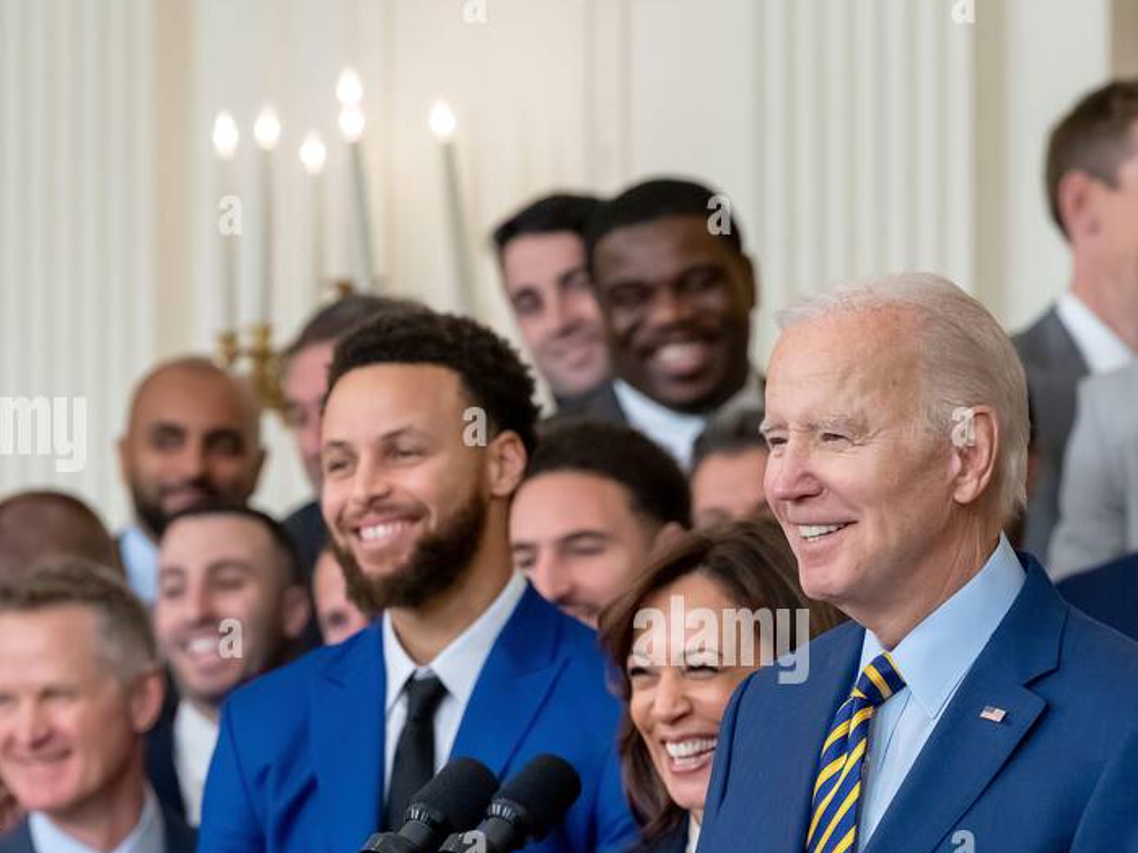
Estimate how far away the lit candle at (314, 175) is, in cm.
761.3
